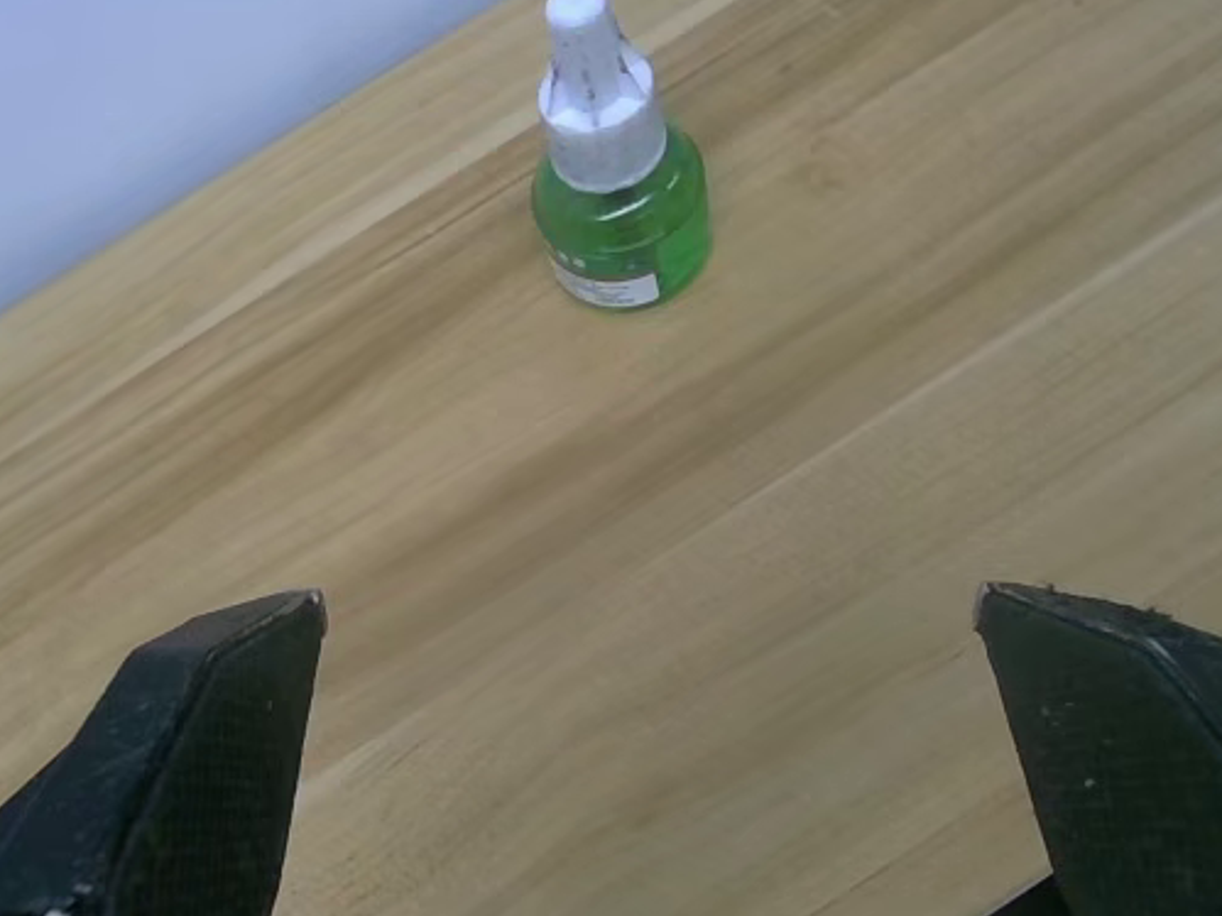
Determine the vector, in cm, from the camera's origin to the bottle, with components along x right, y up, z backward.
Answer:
(1.2, 8.6, -25.3)
